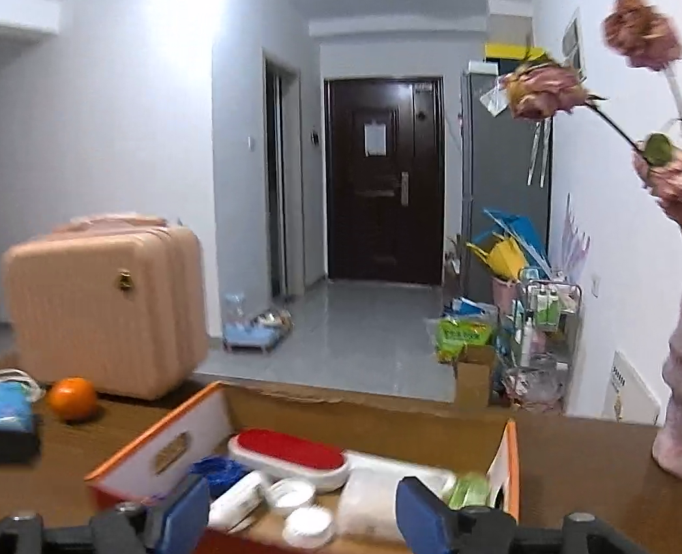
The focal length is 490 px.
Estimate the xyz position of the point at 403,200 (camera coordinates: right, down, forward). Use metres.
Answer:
(0.630, -0.778, 4.819)

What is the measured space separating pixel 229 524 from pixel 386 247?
464.7 centimetres

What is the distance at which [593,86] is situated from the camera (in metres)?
1.678

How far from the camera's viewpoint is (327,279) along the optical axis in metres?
5.127

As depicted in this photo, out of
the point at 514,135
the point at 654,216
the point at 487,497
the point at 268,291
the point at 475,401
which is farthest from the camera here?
the point at 268,291

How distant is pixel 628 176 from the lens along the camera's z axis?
1.380m

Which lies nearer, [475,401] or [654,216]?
[654,216]

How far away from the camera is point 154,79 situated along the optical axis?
2795 millimetres

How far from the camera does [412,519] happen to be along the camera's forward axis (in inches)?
4.36

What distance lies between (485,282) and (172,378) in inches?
105.33

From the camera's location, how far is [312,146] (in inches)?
182.26

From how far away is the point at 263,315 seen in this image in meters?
3.422

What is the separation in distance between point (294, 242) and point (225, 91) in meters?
1.662

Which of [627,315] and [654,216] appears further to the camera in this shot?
[627,315]

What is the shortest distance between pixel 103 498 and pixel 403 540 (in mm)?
249

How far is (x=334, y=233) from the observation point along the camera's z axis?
504.3 cm

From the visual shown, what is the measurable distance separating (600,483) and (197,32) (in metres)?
3.074

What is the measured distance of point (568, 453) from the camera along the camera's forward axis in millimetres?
505

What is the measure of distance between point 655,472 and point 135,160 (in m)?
3.167

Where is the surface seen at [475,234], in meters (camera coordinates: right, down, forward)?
(0.838, -0.281, 2.960)

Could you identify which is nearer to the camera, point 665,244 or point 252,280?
point 665,244

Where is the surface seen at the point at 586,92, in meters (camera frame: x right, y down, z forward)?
(0.211, -0.168, 0.361)

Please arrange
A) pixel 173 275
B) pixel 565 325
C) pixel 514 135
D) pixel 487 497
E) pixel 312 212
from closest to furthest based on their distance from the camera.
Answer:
pixel 487 497 → pixel 173 275 → pixel 565 325 → pixel 514 135 → pixel 312 212
